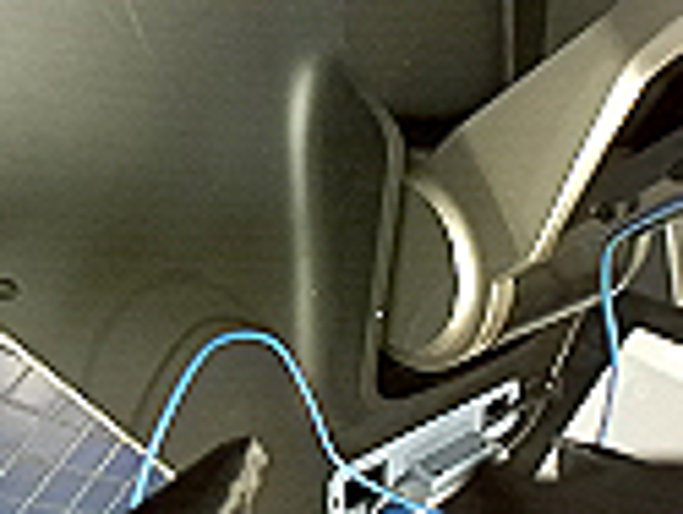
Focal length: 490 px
Prompt: Tell me the distance between the camera and the spot at (445, 84). Tell me briefly.
Response: 14 in.

Prompt: Tell me the distance between the camera and the spot at (188, 155). Tell me briefly.
Response: 9 in.

Prompt: Tell me the distance between the camera and the spot at (499, 243). Tell me briefly.
Response: 9 in.

Prompt: Tell me the distance between the camera and the spot at (106, 352). Tell me briefly.
Response: 9 in.

Prompt: Tell me the distance between the camera and the spot at (598, 35). Tell me briefly.
Response: 8 in.

Prompt: Tell me the distance between the camera and the spot at (352, 462). Tell me briefly.
Response: 14 in.

